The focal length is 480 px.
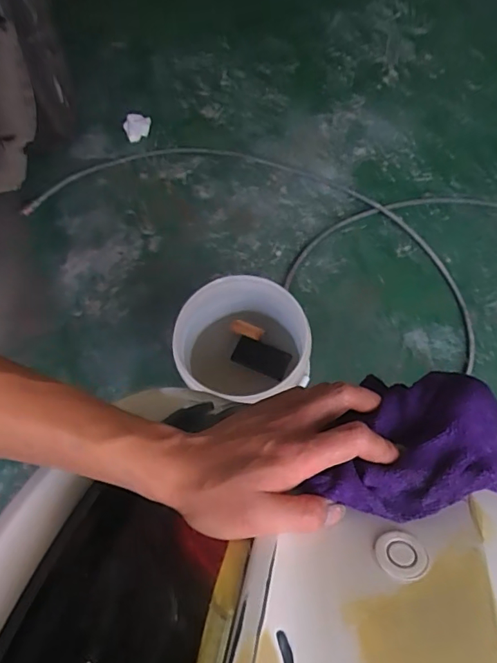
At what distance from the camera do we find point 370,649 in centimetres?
25.6

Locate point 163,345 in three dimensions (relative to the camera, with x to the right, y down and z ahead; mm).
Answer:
(-243, 41, 1367)

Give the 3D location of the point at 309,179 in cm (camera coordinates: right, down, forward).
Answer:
(20.8, -51.2, 162.5)

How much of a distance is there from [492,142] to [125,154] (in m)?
1.273

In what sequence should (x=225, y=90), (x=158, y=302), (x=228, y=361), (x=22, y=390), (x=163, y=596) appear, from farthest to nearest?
(x=225, y=90), (x=158, y=302), (x=228, y=361), (x=22, y=390), (x=163, y=596)

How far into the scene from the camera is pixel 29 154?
1.467 meters

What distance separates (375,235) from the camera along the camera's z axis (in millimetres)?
1505

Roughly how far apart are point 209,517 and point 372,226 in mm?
1366

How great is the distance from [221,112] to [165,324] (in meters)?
0.930

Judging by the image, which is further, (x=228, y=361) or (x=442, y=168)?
(x=442, y=168)

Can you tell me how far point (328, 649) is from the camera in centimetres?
25.5

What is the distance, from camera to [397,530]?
30.7cm

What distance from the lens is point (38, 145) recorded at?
56.57 inches

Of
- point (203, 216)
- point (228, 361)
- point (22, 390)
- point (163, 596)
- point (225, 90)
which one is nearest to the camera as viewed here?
point (163, 596)

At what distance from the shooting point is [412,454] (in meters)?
0.305

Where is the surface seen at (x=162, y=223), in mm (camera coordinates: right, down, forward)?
(-288, -363, 1610)

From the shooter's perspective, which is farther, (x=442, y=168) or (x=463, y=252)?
(x=442, y=168)

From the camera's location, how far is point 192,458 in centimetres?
31.6

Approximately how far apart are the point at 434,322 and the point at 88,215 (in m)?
1.147

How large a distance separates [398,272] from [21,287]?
1170mm

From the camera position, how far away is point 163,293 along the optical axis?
144.8cm

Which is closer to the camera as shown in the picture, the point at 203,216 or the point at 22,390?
the point at 22,390

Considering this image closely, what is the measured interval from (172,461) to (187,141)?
1697mm
